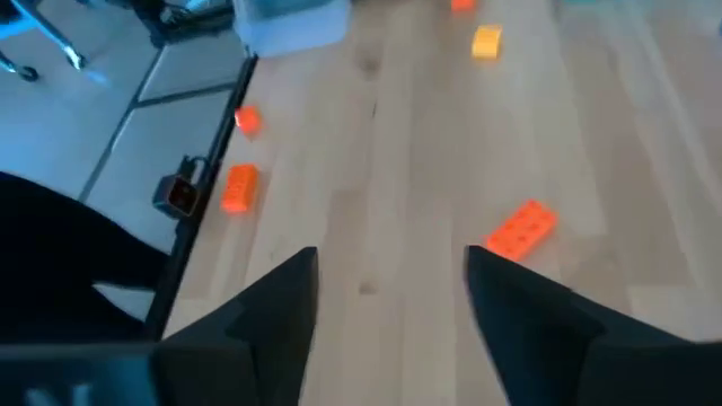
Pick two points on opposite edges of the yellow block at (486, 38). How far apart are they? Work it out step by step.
Real span ≈ 4.6 cm
Edge pixels: (484, 58), (488, 24)
Apparent span = sqrt((488 - 484)^2 + (58 - 24)^2) = 34 px
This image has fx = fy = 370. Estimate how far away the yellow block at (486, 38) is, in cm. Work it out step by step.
Depth = focal length * real span / apparent span = 370 * 4.6 / 34 = 50.1 cm
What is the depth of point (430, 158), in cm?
43.5
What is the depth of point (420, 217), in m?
0.40
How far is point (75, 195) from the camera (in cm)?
207.1
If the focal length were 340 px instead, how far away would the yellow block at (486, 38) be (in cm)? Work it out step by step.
Depth = focal length * real span / apparent span = 340 * 4.6 / 34 = 46.0 cm
